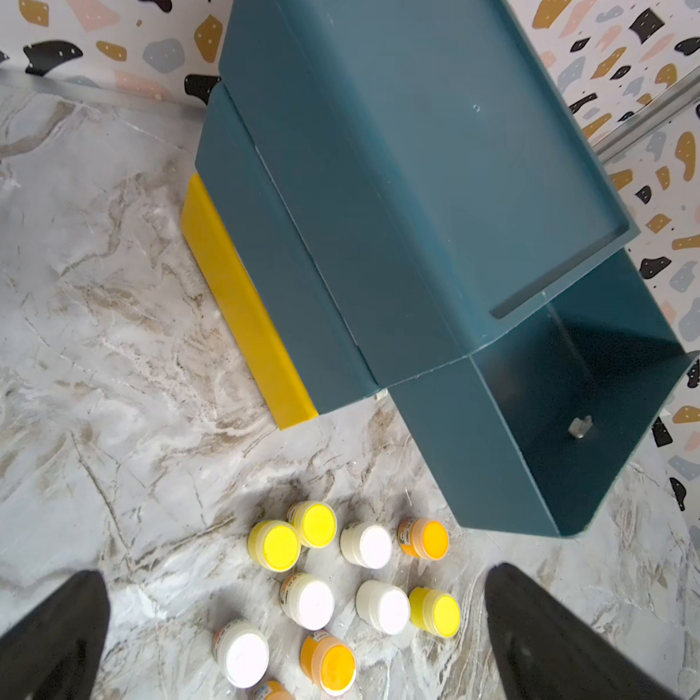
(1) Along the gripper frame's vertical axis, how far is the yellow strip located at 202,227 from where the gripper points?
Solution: up 0.038 m
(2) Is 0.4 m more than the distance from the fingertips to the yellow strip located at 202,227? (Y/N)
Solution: Y
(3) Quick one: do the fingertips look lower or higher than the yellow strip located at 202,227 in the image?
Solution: lower
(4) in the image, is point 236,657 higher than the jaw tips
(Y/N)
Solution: N
